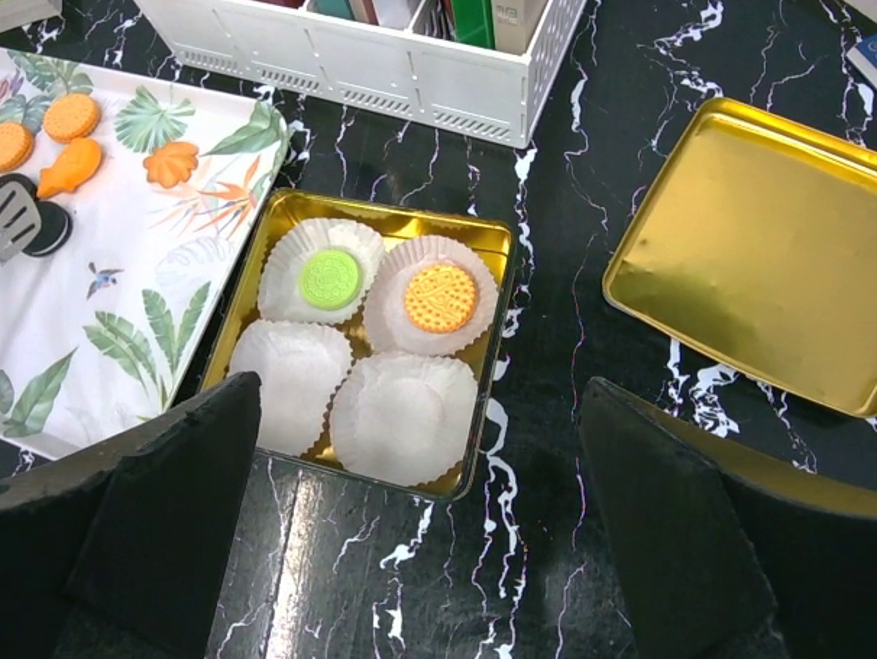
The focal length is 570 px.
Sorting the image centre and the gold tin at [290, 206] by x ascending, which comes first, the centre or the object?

the object

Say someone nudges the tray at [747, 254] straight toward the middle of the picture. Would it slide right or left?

left

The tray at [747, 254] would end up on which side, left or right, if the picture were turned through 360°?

right

